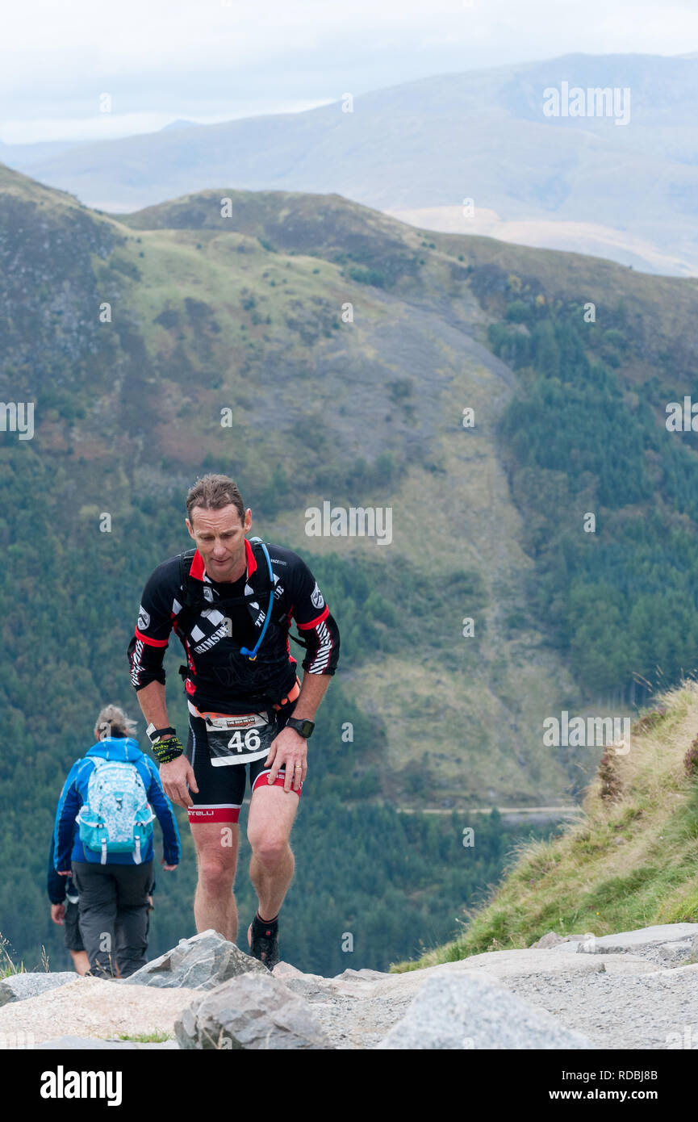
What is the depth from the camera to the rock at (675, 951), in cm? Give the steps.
Edge pixels: (658, 955), (697, 949)
Actual span across the view ~ 20.5 cm
Span in pixels = sqrt((697 - 658)**2 + (955 - 949)**2) = 39 px
Focal length ~ 2260 px
Distance = focal length * actual span / span in pixels = 2260 * 20.5 / 39 = 1187.9 cm
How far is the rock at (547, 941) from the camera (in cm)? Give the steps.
Edge pixels: (534, 949), (561, 935)
Actual span across the view ~ 21.9 cm
Span in pixels = sqrt((561 - 534)**2 + (949 - 935)**2) = 30 px
Distance = focal length * actual span / span in pixels = 2260 * 21.9 / 30 = 1649.8 cm
